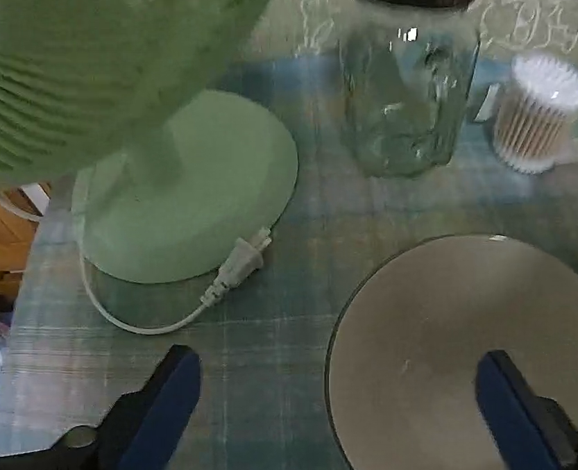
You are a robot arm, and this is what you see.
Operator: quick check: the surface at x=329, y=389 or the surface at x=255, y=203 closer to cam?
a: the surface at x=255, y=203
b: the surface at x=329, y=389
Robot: b
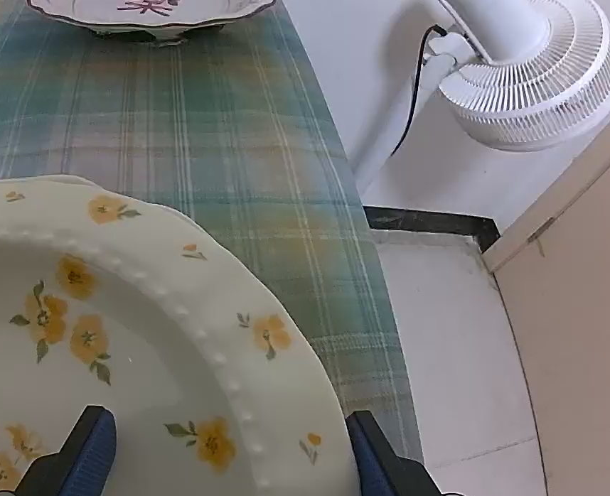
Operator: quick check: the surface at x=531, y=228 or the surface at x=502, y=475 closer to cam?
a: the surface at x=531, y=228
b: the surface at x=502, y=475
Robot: b
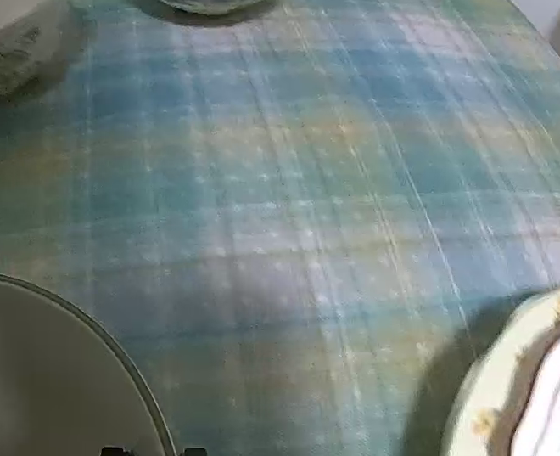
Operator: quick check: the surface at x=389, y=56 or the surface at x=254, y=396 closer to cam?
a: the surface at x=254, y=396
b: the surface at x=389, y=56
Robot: a
